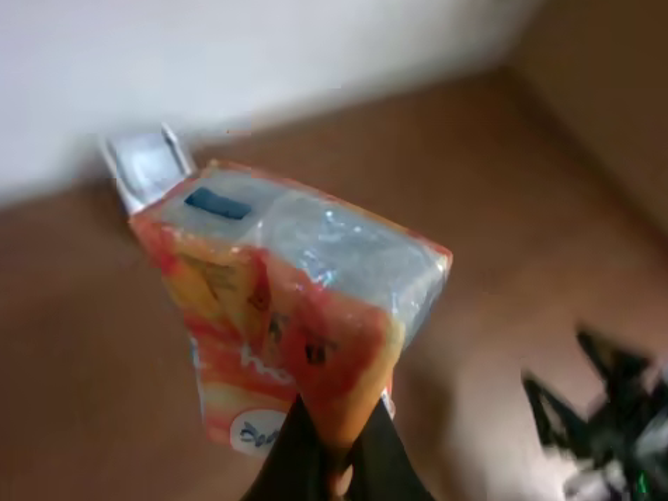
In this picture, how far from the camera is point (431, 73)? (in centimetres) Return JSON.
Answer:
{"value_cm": 92.3}
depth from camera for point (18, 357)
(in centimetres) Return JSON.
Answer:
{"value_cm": 52.2}
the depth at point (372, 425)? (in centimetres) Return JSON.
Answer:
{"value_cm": 7.5}
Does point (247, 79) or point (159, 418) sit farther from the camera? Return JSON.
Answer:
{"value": "point (247, 79)"}
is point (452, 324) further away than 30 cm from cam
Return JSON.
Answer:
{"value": true}
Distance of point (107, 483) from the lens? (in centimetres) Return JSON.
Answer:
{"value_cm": 48.2}
